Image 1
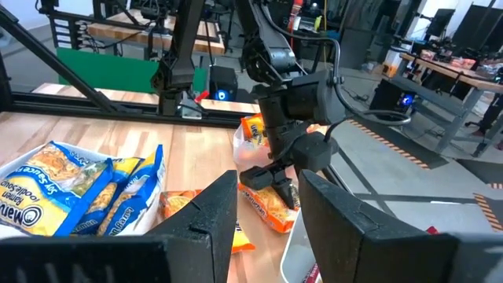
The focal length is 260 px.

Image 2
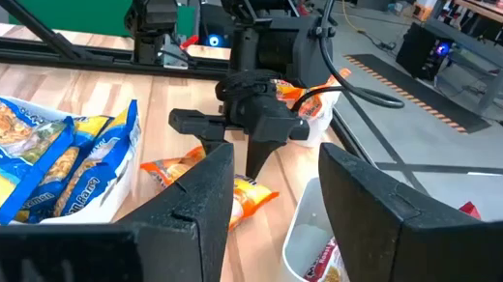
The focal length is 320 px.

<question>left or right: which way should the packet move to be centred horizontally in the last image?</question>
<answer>Right</answer>
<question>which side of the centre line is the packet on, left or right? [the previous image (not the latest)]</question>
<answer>Left</answer>
